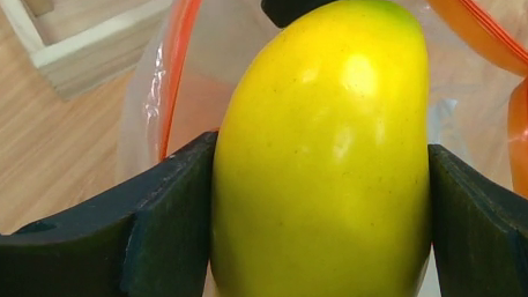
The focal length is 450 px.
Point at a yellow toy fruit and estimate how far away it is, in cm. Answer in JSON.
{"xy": [321, 207], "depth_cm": 10.4}
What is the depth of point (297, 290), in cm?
10.5
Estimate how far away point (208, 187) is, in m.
0.123
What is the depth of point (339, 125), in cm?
10.7
